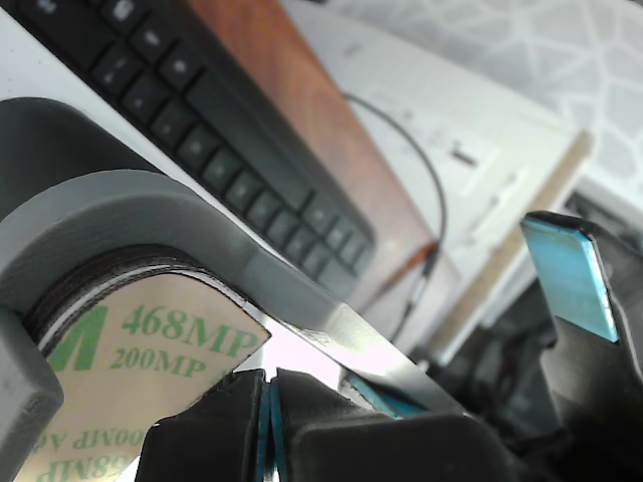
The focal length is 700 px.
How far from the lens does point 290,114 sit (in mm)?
590

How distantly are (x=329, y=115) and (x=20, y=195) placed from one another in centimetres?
54.9

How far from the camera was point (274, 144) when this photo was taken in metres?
0.586

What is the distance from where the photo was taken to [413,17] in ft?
6.870

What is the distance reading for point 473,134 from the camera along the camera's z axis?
1697mm

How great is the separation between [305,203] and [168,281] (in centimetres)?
55.7

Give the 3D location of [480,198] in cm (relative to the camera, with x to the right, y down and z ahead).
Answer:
(35.2, -14.1, 162.4)

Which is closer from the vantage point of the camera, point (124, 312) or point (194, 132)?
point (124, 312)

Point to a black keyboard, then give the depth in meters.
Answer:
[202,110], 0.496 meters

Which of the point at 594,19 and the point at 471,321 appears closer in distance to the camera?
the point at 471,321

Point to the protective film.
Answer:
[151,371]

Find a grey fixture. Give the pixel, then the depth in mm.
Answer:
[151, 216], 104 mm

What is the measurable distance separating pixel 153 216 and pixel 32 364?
0.033m

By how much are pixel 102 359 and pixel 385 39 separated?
1.897 metres

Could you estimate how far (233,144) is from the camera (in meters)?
0.542

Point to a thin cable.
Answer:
[441,200]

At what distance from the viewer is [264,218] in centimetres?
61.0

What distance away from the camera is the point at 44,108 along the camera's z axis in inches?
5.02

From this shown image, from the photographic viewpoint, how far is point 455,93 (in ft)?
5.783

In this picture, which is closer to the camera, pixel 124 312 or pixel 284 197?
pixel 124 312

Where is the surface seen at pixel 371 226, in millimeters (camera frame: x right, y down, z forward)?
(43, -35, 779)
